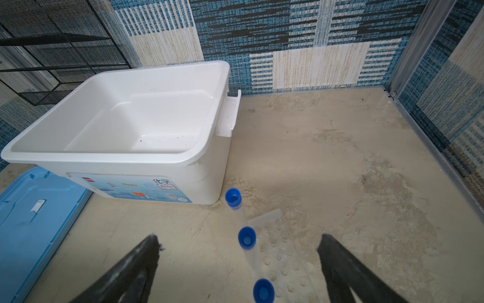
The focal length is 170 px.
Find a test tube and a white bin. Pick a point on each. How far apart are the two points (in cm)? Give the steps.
Test tube: at (264, 294), depth ≈ 12.0 cm
White bin: at (137, 134), depth ≈ 47.6 cm
Difference across the image ≈ 33.3 cm
Depth difference = 47.6 - 12.0 = 35.6 cm
Total distance = sqrt(difference across the image^2 + depth difference^2) = sqrt(33.3^2 + 35.6^2) = 48.7 cm
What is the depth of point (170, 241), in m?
0.309
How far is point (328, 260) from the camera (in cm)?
8.6
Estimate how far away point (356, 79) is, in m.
0.522
